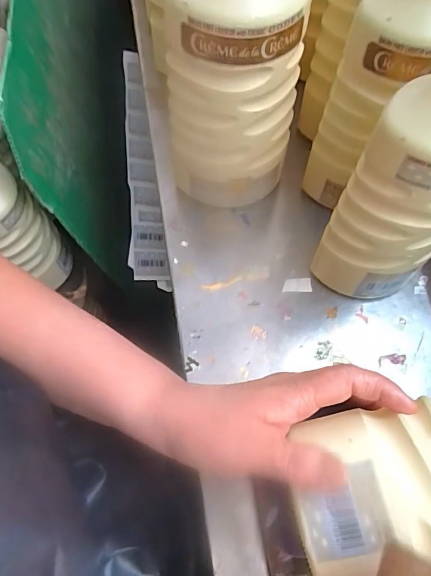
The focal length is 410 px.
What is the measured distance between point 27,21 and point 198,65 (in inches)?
13.52

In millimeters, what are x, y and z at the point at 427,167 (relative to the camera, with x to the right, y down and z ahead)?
(128, -69, 251)

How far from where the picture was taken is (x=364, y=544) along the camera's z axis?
185mm

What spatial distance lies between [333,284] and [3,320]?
26.9 centimetres

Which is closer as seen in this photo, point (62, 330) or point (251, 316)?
point (62, 330)

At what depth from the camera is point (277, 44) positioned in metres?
0.31

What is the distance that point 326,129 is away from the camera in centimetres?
37.8

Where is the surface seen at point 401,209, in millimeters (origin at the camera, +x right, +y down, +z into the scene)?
(128, -51, 282)

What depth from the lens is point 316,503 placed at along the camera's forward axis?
199mm

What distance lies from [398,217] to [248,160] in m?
0.15

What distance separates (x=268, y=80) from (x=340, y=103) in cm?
6.6

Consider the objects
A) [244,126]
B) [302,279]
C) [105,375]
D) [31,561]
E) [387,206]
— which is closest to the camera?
[31,561]

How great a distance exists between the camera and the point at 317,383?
0.761ft

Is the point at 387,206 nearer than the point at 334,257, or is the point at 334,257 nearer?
the point at 387,206

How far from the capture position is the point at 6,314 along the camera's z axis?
0.28 m

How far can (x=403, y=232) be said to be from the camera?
0.977ft

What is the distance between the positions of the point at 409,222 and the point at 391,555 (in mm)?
216

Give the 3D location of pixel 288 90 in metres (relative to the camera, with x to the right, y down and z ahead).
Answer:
(0.060, -0.147, 0.348)

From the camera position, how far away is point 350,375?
0.754ft

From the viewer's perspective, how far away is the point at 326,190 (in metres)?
0.42

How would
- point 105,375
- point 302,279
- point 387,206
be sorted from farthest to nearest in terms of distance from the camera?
1. point 302,279
2. point 387,206
3. point 105,375

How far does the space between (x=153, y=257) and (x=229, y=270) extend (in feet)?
0.69

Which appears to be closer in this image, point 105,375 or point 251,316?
point 105,375
